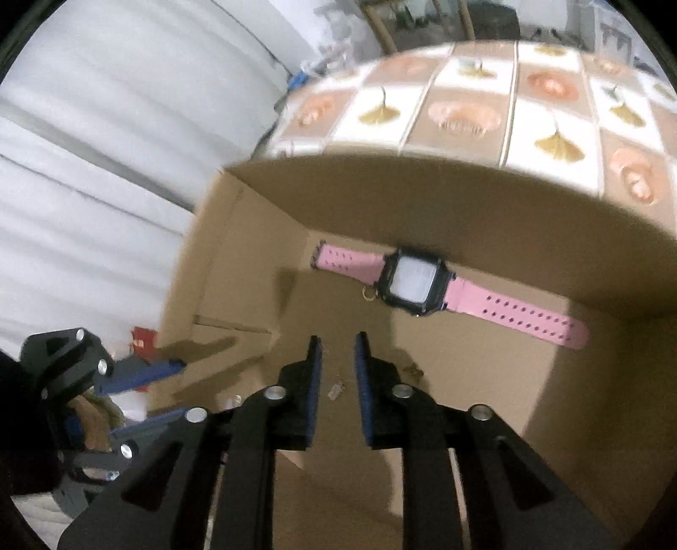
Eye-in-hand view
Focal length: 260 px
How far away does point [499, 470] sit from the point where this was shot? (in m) 0.044
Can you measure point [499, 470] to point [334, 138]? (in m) 0.313
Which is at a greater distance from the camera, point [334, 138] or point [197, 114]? point [197, 114]
